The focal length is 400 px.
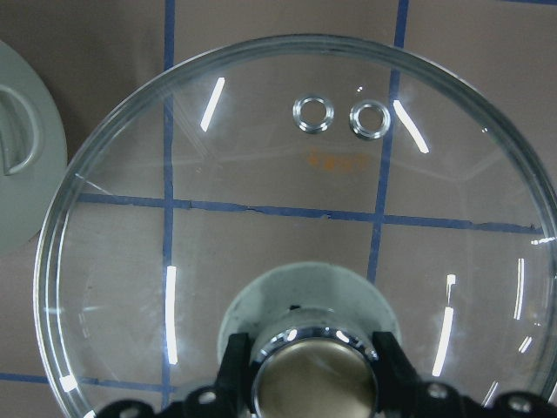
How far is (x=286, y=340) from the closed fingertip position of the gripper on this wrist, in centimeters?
3.7

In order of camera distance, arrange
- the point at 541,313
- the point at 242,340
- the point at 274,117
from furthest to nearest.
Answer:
the point at 274,117 > the point at 541,313 > the point at 242,340

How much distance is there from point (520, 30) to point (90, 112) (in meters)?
0.460

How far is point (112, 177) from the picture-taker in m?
0.445

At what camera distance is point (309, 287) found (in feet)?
0.494

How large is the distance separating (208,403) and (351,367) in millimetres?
45

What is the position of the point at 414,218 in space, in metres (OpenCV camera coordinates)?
(0.152, 0.010, 0.458)

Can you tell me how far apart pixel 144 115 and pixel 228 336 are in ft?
0.331

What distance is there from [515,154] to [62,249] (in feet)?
0.677

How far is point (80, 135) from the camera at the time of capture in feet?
1.457

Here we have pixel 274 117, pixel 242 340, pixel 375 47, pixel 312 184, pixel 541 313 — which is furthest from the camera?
pixel 312 184

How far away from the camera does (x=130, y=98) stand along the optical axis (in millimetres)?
173

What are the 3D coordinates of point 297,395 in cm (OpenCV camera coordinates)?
(0.5, 5.8, 12.7)

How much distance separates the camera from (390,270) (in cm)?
47.1

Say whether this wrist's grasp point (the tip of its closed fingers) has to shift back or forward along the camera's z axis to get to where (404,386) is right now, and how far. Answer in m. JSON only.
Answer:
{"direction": "back", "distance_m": 0.043}

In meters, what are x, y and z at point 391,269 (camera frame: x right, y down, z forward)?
(0.129, 0.070, 0.471)

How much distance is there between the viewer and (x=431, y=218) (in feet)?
1.502

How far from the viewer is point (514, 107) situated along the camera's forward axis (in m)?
0.431

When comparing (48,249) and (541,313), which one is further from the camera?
(541,313)

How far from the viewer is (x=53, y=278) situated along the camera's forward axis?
0.183 m

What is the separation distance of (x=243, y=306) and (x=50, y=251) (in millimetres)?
95

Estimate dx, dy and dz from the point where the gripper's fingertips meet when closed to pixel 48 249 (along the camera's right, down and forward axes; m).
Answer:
(-0.115, -0.040, 0.019)

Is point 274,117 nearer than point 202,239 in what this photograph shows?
Yes

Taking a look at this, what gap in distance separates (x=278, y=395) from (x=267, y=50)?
136mm

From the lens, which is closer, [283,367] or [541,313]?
[283,367]

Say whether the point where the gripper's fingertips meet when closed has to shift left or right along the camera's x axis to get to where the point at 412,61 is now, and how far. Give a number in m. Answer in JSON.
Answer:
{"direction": "right", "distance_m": 0.043}

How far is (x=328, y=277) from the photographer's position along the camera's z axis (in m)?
0.153
